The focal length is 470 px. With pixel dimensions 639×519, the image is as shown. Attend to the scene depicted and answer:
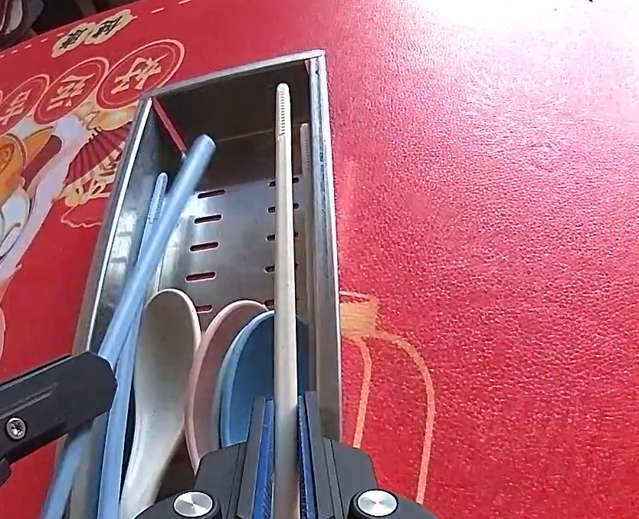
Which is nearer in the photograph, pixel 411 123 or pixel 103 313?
pixel 103 313

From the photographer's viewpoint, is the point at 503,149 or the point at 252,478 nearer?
the point at 252,478

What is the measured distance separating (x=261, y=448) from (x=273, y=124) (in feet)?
0.611

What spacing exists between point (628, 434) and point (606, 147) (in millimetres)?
138

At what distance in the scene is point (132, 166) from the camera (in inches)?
7.76

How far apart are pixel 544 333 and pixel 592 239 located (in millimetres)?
51

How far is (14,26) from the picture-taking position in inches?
25.79

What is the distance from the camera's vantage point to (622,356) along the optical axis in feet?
0.494

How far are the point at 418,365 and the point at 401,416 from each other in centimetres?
2.0

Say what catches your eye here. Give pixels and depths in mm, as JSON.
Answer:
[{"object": "red table mat", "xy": [598, 266], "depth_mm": 171}, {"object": "utensil tray", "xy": [330, 220], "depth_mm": 157}]

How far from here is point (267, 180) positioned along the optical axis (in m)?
0.228

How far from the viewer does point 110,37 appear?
0.371 m

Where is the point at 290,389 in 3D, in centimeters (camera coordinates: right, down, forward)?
(-0.7, 3.5, 12.2)

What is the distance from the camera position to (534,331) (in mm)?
164

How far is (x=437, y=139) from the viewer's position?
0.222m

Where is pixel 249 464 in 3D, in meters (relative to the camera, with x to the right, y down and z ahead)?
(-0.013, 0.040, 0.086)

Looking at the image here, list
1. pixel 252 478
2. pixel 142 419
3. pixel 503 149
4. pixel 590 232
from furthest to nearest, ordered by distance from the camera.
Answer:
pixel 503 149, pixel 590 232, pixel 142 419, pixel 252 478

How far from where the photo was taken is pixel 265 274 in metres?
0.199
